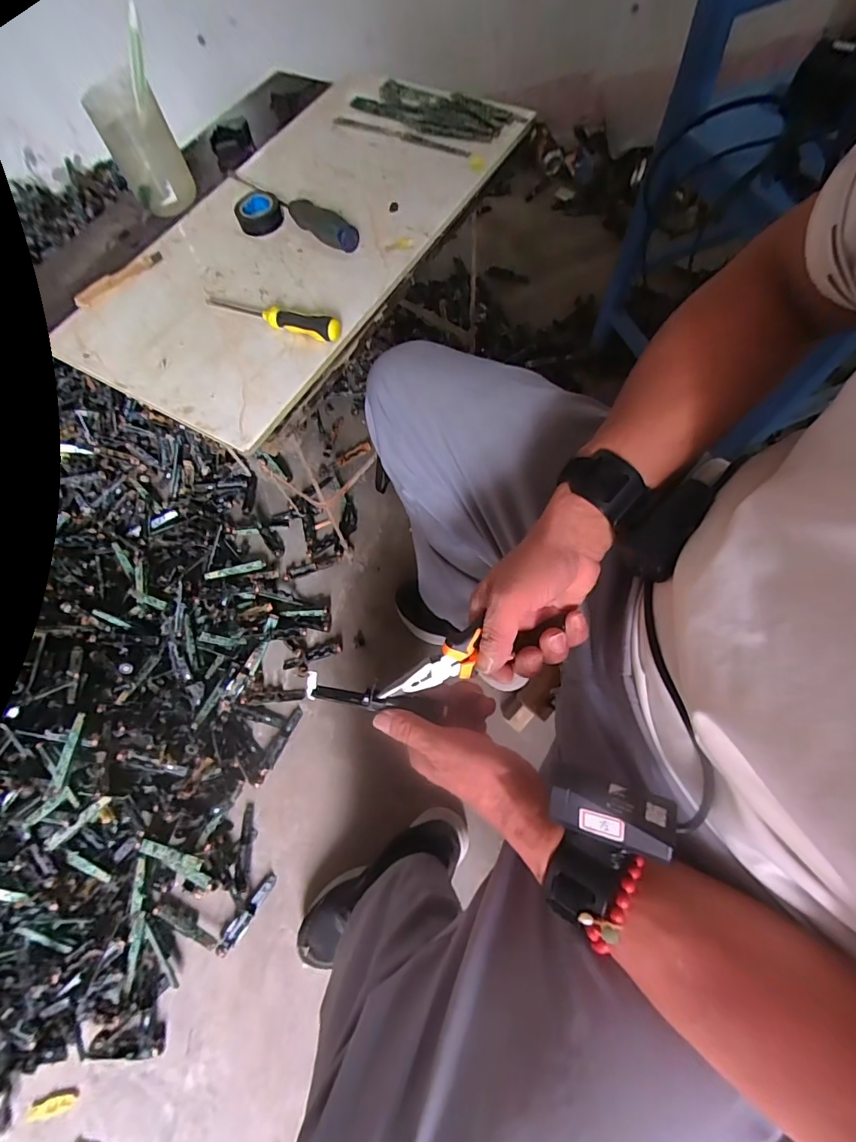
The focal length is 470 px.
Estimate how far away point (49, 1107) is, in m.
0.60
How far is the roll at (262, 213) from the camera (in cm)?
55.4
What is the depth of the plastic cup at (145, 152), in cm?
55.6
